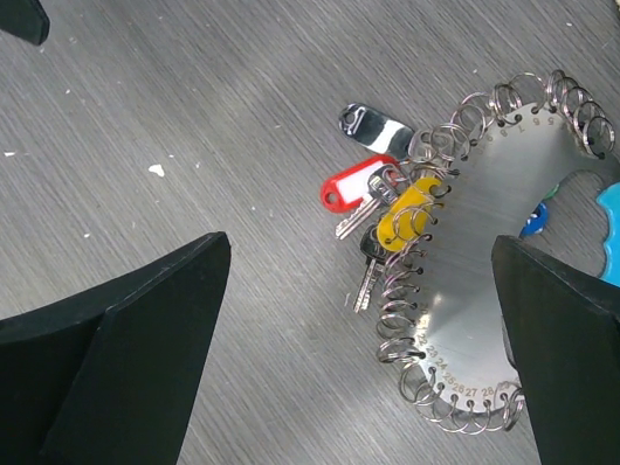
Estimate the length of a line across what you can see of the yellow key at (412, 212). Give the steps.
Real size ~ 4.9 cm
Edge pixels: (382, 246), (440, 182)
Apparent size = sqrt((440 - 382)**2 + (246 - 182)**2) = 86 px
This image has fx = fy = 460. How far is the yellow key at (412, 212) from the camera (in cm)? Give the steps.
Depth = focal length * real size / apparent size = 460 * 4.9 / 86 = 26.2 cm
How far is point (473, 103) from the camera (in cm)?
26.3
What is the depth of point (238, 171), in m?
0.280
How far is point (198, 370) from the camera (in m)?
0.125
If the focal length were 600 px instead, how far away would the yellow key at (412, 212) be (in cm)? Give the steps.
Depth = focal length * real size / apparent size = 600 * 4.9 / 86 = 34.2 cm
